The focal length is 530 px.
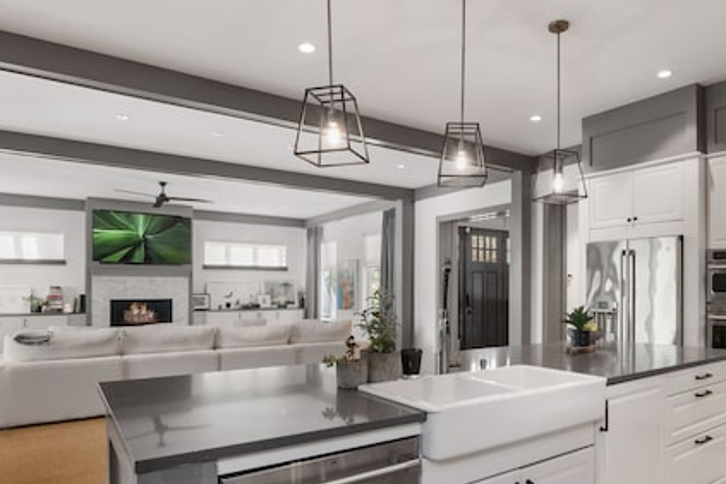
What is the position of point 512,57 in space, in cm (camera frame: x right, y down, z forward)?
(107, -130, 372)

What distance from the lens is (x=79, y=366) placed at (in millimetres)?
5273

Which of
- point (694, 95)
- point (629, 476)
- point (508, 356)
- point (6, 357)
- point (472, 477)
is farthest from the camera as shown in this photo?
point (6, 357)

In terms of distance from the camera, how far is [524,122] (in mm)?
5104

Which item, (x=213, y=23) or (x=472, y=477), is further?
(x=213, y=23)

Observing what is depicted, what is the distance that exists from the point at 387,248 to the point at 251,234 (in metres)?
3.77

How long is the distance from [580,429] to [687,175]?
9.47ft

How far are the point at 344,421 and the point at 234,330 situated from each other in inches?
185

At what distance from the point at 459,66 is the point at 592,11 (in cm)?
106

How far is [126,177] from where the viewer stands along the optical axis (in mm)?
7978

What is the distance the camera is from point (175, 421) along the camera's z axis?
155 centimetres

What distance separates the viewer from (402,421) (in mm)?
1552

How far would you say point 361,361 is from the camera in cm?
198

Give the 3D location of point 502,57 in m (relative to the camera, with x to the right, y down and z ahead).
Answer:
(0.99, -1.30, 3.73)

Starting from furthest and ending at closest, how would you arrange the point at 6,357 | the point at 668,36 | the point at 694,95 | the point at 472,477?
the point at 6,357, the point at 694,95, the point at 668,36, the point at 472,477

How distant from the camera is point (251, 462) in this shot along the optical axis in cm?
132

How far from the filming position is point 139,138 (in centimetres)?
608

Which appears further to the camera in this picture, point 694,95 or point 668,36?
point 694,95

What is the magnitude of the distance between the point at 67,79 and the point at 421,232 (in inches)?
214

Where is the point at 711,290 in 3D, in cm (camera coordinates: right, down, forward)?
(270, 37, 376)

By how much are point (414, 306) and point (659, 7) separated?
6.03 m

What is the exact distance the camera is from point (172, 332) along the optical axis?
570cm

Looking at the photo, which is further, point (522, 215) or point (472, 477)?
point (522, 215)
